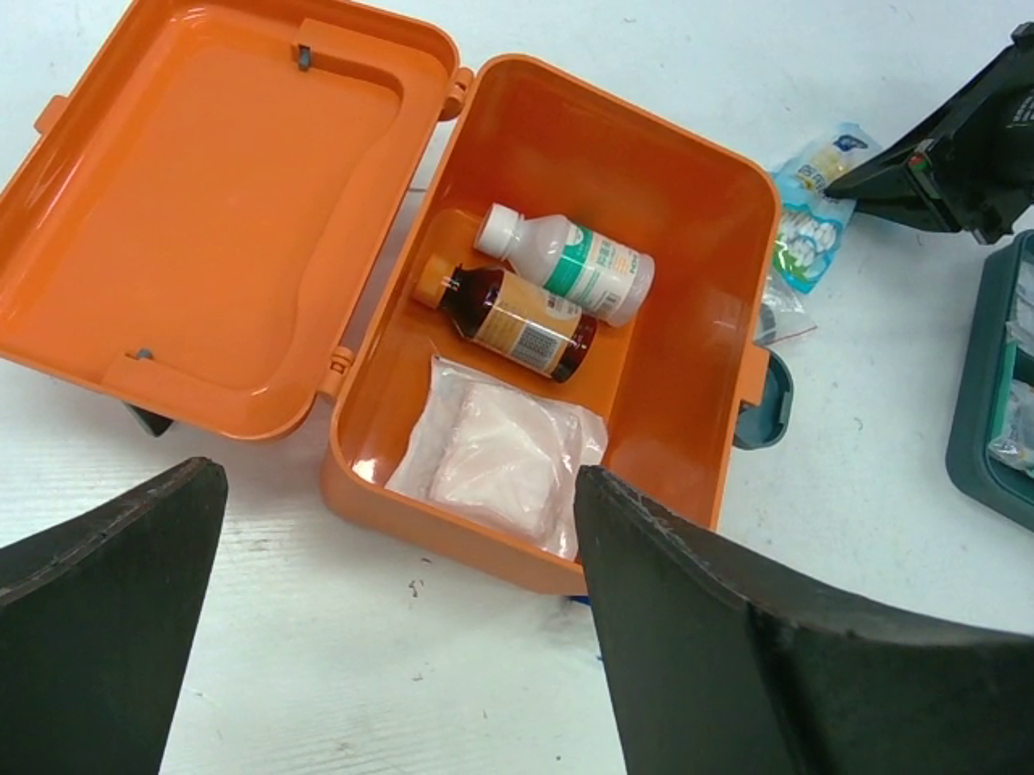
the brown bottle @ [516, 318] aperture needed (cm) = 4.2
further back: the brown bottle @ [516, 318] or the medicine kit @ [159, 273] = brown bottle
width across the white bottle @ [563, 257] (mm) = 40
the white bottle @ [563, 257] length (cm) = 10.0
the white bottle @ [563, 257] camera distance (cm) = 39.0
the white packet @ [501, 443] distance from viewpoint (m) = 0.378
